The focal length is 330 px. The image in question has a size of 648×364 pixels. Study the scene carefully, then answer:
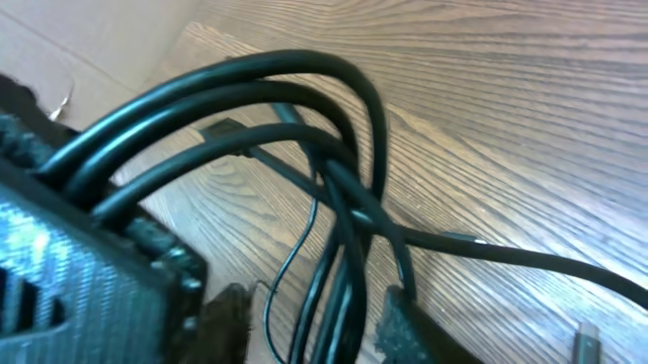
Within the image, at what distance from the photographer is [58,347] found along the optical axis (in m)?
0.05

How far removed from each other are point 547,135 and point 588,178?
4.0cm

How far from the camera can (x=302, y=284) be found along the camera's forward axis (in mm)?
307

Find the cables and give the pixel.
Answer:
[344,273]

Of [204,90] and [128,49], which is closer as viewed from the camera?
[204,90]

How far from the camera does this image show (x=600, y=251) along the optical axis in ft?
0.63

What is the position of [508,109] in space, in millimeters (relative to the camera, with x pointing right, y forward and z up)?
(147, 257, 56)

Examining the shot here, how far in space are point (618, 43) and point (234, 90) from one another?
292 mm

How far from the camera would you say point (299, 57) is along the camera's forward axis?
0.07 meters

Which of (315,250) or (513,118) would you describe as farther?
(315,250)

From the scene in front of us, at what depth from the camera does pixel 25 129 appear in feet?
0.21

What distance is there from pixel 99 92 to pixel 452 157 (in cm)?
82.6

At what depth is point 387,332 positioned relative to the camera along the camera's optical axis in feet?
0.29

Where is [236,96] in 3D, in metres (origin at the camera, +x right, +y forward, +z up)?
(-0.016, 0.062, 0.016)

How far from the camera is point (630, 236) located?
7.35 inches

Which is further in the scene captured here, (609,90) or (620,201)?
(609,90)

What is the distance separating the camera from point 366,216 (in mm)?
93

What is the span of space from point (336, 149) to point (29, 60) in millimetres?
886
